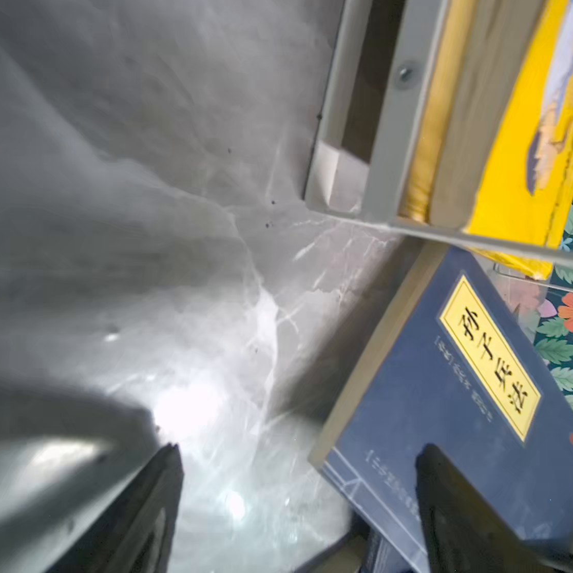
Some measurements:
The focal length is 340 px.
camera to the book at (451, 383) distance pls
I need it in mm. Roughly is fine. Reply in plain English. Answer: Looking through the camera, the book at (451, 383) is about 154 mm away.
Please estimate the fingertips' distance from the yellow label at (468, 321). I need it in mm. Roughly is fine. Reply in plain English. Answer: From the end effector fingertips to the yellow label at (468, 321) it is 105 mm.
The book at (451, 383) is on the left or the right of the end effector? Reply in plain English. Answer: To bring the tool in line with the book at (451, 383), nudge it right.
